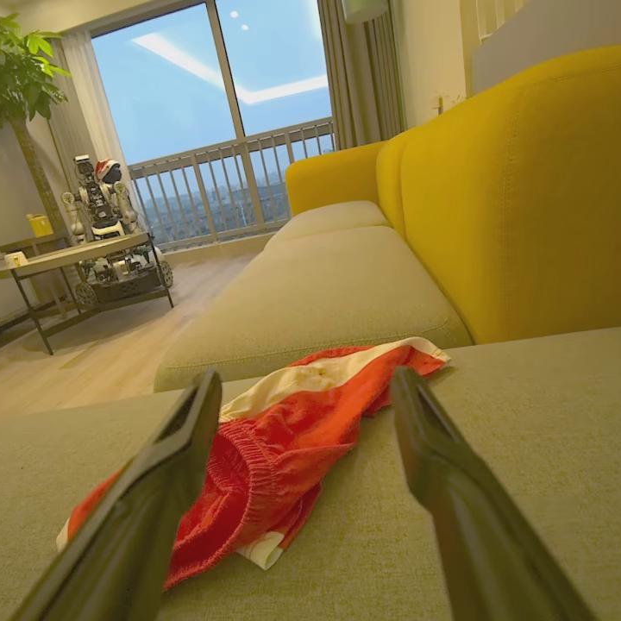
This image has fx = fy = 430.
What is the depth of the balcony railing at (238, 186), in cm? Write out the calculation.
Real size ≈ 70.0 cm
Edges: (229, 141), (249, 232)
Size in the image = sqrt((249 - 229)^2 + (232 - 141)^2) = 93 px
Depth = focal length * real size / size in the image = 430 * 70.0 / 93 = 323.7 cm
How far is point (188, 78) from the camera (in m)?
3.08
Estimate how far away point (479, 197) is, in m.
0.56
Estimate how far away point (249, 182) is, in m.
3.32
